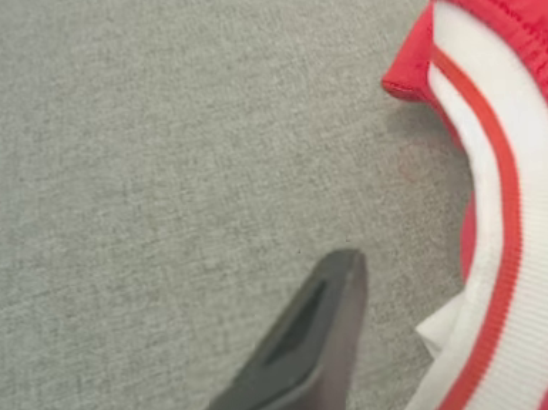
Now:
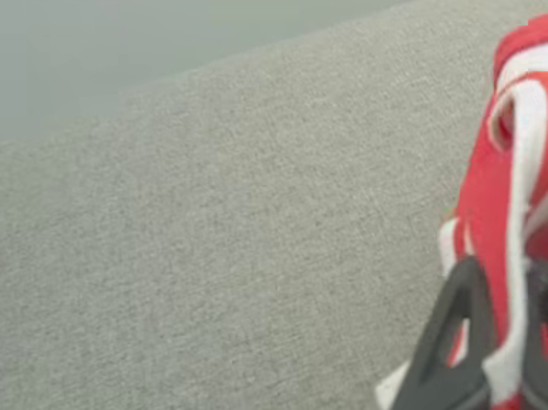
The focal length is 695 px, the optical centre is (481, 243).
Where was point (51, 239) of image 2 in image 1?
out of view
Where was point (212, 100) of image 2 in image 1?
out of view
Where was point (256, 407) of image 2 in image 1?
[125, 268]
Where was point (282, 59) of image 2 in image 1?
out of view
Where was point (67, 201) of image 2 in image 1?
out of view
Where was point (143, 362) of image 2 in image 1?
out of view
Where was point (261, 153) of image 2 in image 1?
out of view
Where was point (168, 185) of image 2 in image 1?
[61, 15]
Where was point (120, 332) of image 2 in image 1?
out of view
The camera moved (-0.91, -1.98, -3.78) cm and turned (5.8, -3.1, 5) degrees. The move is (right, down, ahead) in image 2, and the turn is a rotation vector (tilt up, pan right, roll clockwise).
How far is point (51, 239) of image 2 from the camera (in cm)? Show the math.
Same point in image 1: out of view, so can't triangulate
Depth by eye: about 29.4 cm
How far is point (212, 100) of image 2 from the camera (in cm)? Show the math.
Same point in image 1: out of view, so can't triangulate
Depth by eye: about 37.2 cm
